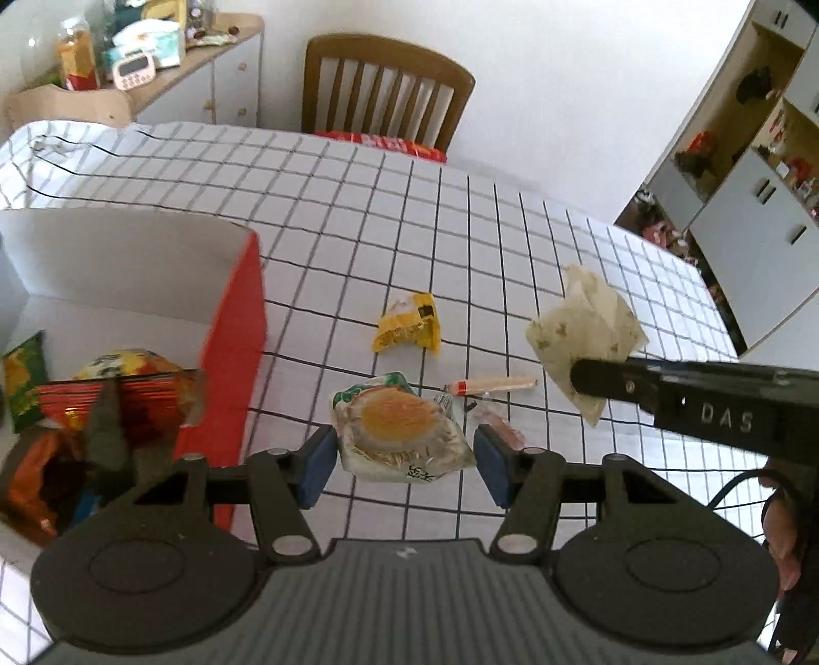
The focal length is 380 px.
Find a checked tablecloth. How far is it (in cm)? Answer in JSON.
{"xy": [461, 230], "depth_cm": 41.0}
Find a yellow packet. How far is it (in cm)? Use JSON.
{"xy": [410, 328], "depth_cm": 28.8}
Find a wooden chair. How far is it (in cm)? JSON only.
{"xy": [384, 87], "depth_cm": 88.1}
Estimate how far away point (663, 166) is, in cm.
221.6
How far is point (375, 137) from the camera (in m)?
0.814
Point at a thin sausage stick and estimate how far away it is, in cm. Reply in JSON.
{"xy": [492, 385], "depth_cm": 30.4}
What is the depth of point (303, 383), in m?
0.277
